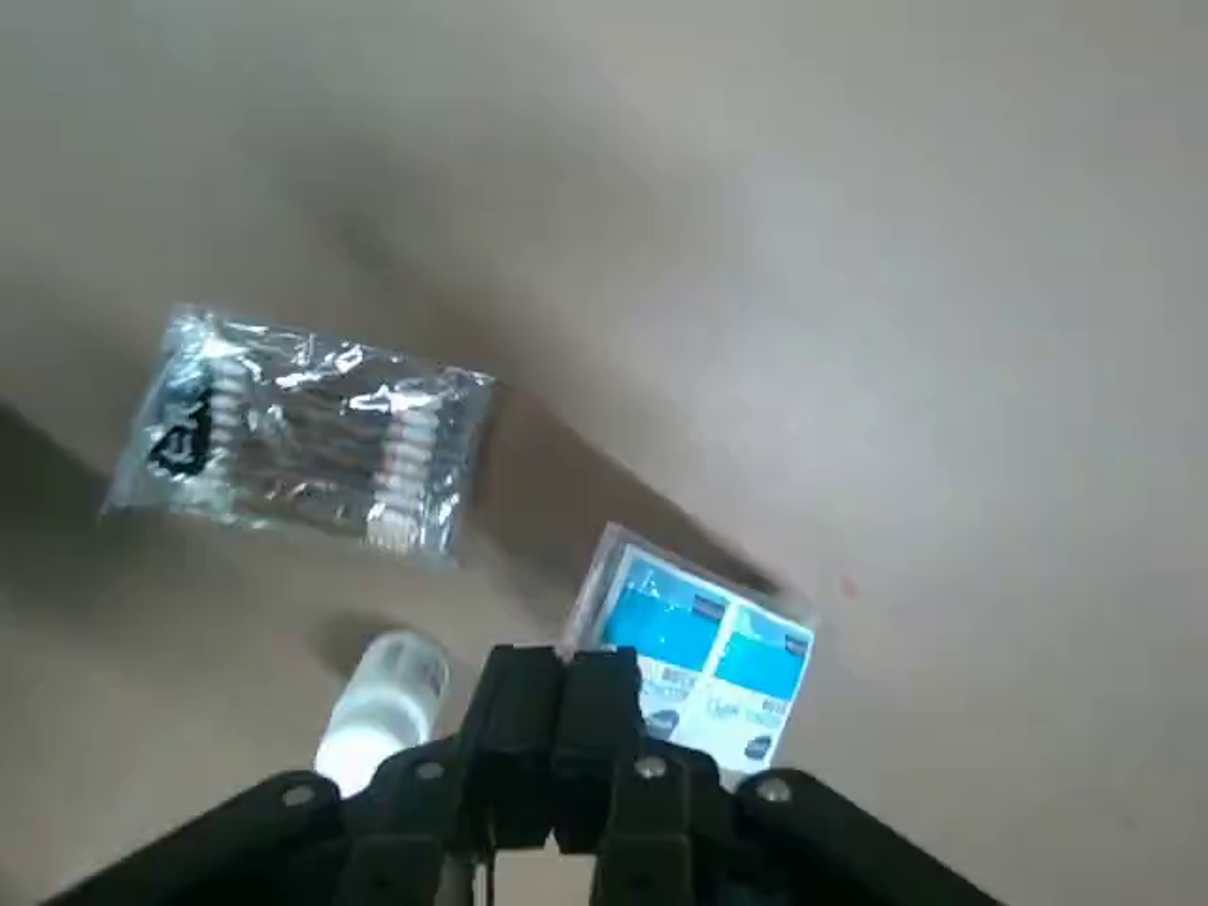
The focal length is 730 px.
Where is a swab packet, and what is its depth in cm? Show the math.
Position in the image: (302, 440)
Endpoints: (139, 406), (474, 476)
Apparent size = √((474 − 139)² + (476 − 406)²) = 342 px
Actual size ≈ 11.5 cm
Distance = focal length × actual size / apparent size = 730 × 11.5 / 342 = 24.5 cm
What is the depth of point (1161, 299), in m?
0.243
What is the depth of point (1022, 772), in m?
0.295
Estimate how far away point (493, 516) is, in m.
0.259
